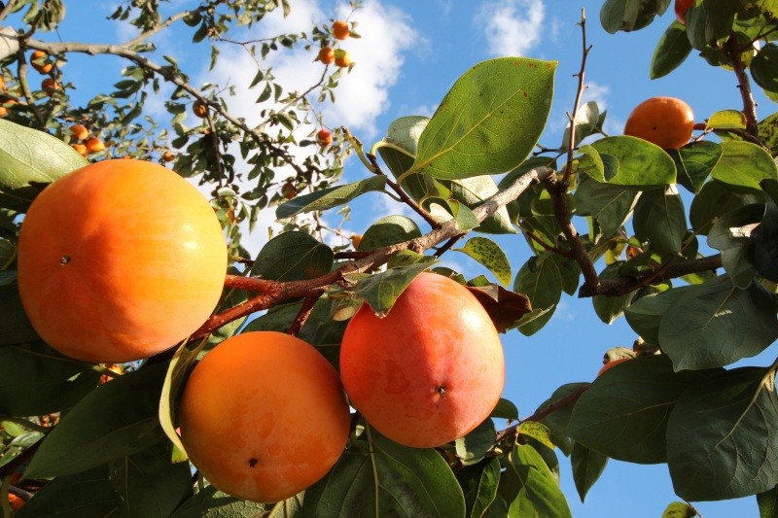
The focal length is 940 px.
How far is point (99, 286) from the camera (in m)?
0.349
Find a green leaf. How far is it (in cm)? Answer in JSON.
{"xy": [630, 409], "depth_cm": 49.7}
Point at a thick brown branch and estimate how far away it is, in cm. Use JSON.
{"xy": [652, 277], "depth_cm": 63.8}
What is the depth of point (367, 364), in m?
0.367
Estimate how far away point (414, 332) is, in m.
0.367
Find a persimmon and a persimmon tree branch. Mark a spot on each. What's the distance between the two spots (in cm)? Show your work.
Persimmon: at (119, 260), depth ≈ 35.0 cm
Persimmon tree branch: at (356, 266), depth ≈ 41.3 cm
Offset across the image ≈ 8.6 cm
Depth offset = 41.3 − 35.0 = 6.3 cm
Straight-line distance = √(offset across the image² + depth offset²) = √(8.6² + 6.3²) = 10.7 cm
